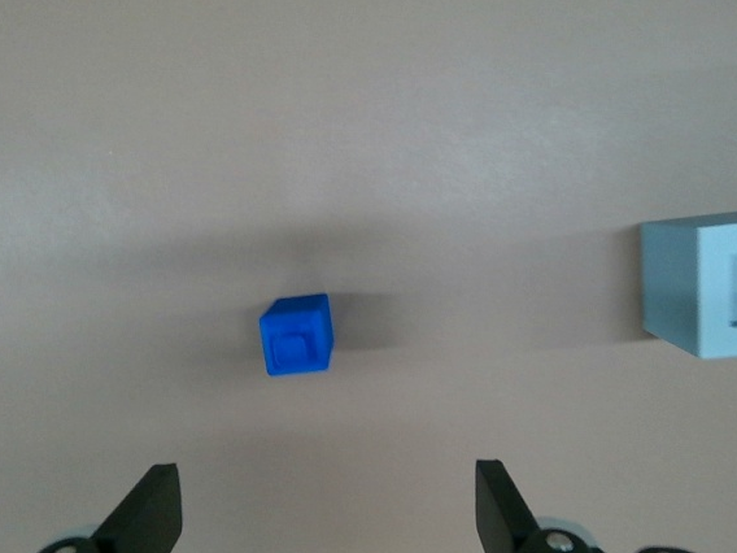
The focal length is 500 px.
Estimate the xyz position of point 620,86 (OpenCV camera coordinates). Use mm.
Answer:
(197, -148, 391)

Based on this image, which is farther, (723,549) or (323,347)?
(723,549)

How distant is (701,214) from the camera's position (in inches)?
15.88

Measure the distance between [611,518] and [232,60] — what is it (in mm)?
515

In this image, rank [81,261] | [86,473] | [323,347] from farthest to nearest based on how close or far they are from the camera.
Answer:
1. [86,473]
2. [81,261]
3. [323,347]

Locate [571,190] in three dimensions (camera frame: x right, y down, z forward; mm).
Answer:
(164, -70, 405)

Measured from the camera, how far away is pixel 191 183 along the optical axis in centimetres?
41.9

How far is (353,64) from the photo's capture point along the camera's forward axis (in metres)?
0.398

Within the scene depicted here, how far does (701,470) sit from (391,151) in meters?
0.388

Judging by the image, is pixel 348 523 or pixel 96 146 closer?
pixel 96 146

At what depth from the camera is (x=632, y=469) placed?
439 mm

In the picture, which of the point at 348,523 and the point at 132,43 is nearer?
the point at 132,43

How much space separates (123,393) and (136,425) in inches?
1.25

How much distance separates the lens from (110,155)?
1.371ft

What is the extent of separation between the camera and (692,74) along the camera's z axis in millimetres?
387

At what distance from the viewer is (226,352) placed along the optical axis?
44.0 centimetres

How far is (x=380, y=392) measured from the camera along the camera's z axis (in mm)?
439

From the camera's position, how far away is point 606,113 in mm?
395

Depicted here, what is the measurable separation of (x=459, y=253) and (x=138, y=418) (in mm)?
327

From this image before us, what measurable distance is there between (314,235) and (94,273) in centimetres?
19.9

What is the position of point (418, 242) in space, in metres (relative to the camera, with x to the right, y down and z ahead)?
(0.041, -0.028, 0.417)

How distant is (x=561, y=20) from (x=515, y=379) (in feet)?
0.953

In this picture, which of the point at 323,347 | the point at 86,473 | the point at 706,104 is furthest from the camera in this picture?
the point at 86,473
